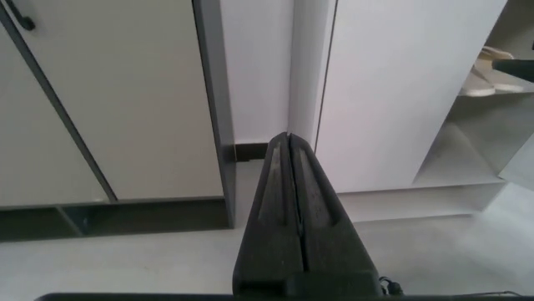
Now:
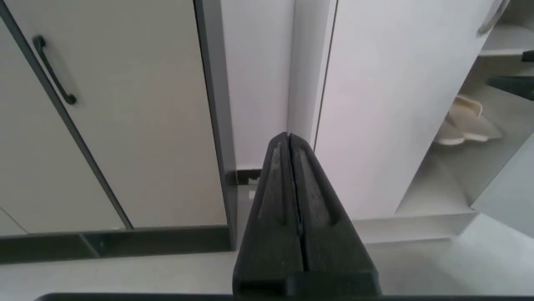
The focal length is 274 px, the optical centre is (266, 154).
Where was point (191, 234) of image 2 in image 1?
[184, 210]
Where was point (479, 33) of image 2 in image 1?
out of view
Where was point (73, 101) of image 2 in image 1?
[31, 27]
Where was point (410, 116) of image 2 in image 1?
[437, 56]
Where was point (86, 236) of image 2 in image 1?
[65, 210]
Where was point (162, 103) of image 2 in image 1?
[141, 34]
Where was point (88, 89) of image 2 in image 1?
[49, 12]
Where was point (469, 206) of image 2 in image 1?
[496, 175]
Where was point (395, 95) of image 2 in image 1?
[420, 26]
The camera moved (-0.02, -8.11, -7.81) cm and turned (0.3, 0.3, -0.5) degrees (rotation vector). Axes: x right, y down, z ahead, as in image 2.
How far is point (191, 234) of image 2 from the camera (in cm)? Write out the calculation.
In image 1: (184, 210)
Lens distortion: small
Without the rotation = (184, 210) rotated by (-0.3, -0.3, 0.5) degrees = (182, 211)
Parallax in y = 211 − 234 = -23 px
Pixels from centre = 211 − 154 = 57 px
Depth = (focal length × move down − pixels from centre × move ahead) ÷ parallax = (274 × (-8.11) − 57 × (-7.81)) ÷ (-23) = (-2222.14 − (-445.17)) ÷ (-23) = -1776.97 ÷ (-23) = 77.3 cm
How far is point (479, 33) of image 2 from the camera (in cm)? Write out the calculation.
In image 1: out of view, so can't triangulate
Depth by eye ≈ 42.3 cm
